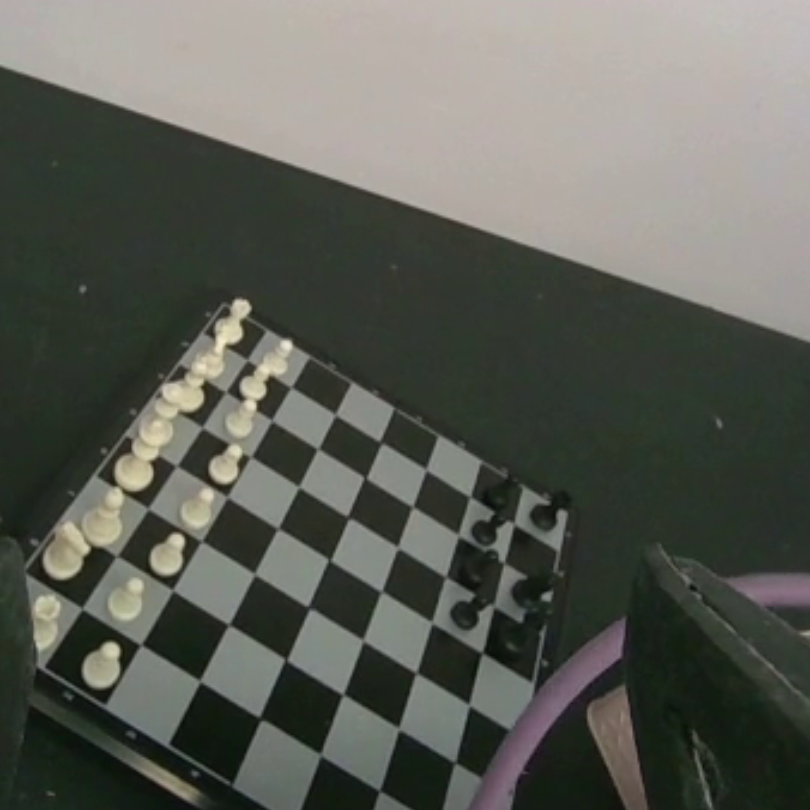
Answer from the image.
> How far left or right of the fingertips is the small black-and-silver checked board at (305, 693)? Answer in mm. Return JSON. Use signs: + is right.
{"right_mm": -14}
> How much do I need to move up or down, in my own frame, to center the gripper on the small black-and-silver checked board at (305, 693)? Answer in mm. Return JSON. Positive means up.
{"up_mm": -295}
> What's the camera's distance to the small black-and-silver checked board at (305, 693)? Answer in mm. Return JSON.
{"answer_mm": 443}
